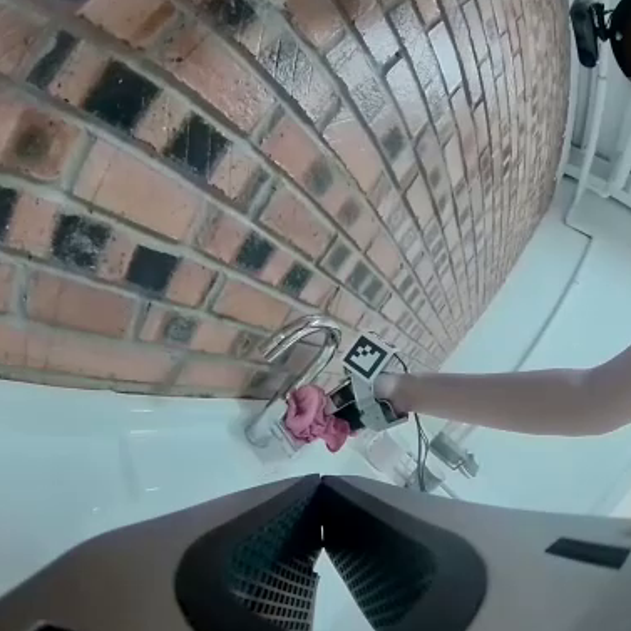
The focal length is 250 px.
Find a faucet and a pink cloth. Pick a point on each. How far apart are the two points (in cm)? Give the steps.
Faucet: pixel (258, 432), depth ≈ 41.5 cm
Pink cloth: pixel (310, 420), depth ≈ 39.2 cm
Offset across the image ≈ 9.6 cm
Depth offset = 41.5 − 39.2 = 2.3 cm
Straight-line distance = √(offset across the image² + depth offset²) = √(9.6² + 2.3²) = 9.9 cm
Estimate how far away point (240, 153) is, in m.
0.199
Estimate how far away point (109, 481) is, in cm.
21.4
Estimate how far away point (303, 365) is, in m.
0.502
